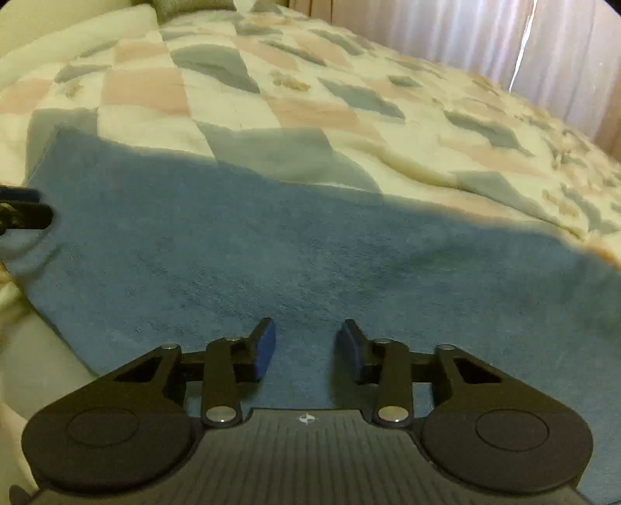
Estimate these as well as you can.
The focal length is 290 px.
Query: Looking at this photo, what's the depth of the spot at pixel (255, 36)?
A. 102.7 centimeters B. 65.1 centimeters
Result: B
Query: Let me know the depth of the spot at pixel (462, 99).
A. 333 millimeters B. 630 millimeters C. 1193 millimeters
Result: B
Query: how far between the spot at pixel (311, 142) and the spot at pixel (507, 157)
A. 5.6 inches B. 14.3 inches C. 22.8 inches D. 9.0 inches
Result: B
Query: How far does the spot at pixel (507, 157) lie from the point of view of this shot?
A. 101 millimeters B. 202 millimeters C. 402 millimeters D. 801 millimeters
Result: C
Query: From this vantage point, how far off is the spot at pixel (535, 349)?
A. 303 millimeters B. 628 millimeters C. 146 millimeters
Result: C
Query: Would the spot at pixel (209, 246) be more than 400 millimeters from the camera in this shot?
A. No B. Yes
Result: A
